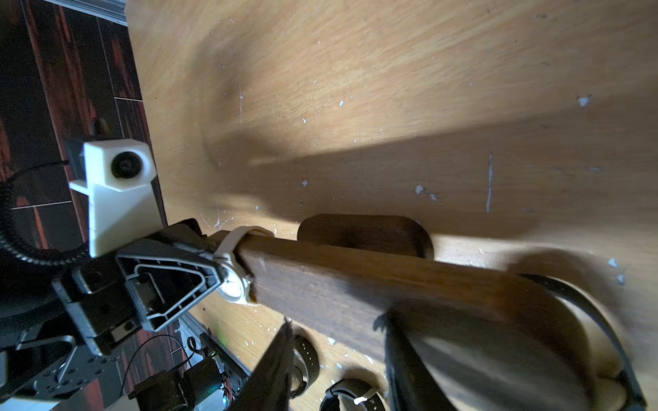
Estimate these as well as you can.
Between the surface at column 278, row 271 and the white watch near column 233, row 284, how much farther out is the latter?
About 2.8 centimetres further away.
how much further back is the surface at column 158, row 394 compared to the surface at column 537, row 139
26.9 centimetres more distance.
What's the distance to the surface at column 228, row 346 from the camera position?
Looks like 46.5 centimetres.
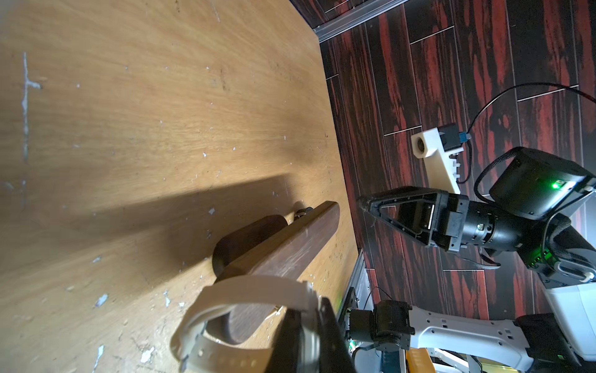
Between the surface at column 286, row 160 and the surface at column 406, row 140, how much farther out is the latter?
About 27.9 centimetres further away.
how much further back is the surface at column 325, row 16 compared to the surface at column 248, row 89
31.4 centimetres more distance.
What's the distance to the surface at column 90, row 39 from the camera position?
Looks like 15.3 centimetres.
